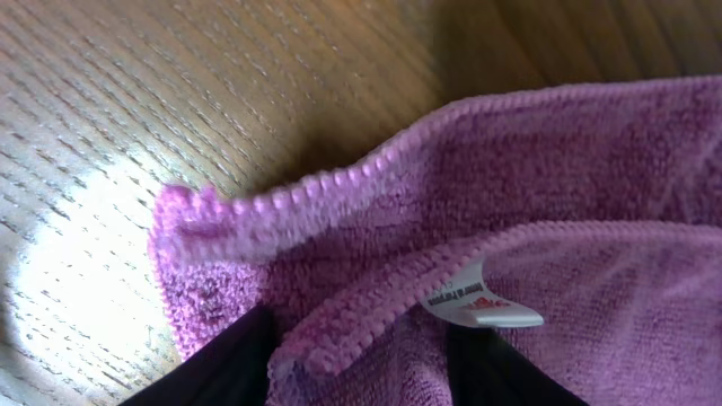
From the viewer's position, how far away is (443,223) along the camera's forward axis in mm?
93

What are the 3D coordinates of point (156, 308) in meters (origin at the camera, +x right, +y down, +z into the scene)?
(-0.052, 0.028, 0.094)

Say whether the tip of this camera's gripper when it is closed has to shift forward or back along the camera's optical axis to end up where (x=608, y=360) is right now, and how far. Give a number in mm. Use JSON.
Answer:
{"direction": "forward", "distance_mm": 19}

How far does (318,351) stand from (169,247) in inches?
1.67

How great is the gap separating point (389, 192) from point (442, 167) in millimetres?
15

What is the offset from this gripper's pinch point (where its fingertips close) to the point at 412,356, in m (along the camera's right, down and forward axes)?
(0.014, 0.006, 0.000)

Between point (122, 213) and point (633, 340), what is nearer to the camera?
point (122, 213)

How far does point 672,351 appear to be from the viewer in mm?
119

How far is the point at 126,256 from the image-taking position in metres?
0.090

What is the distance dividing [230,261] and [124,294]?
32 millimetres

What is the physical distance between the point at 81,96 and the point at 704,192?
0.163 meters

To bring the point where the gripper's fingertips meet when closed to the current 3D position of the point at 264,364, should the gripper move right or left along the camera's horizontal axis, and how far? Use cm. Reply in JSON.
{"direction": "left", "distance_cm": 2.2}

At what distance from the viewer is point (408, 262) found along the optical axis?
0.089 metres

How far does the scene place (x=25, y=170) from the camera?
8.3 cm

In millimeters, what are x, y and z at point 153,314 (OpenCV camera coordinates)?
(-53, 29, 94)

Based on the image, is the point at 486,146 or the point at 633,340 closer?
the point at 486,146

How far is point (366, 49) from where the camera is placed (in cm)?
9.1

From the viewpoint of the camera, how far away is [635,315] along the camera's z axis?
112mm

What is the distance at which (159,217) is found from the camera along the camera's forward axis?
88 mm

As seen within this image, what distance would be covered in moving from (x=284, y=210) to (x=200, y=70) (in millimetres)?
39

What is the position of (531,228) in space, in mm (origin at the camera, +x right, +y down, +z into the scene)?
(45, 7, 94)

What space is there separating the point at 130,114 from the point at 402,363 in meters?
0.090

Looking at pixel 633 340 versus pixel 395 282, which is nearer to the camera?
pixel 395 282

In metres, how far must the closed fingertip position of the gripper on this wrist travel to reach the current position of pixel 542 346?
0.056

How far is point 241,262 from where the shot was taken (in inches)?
3.39
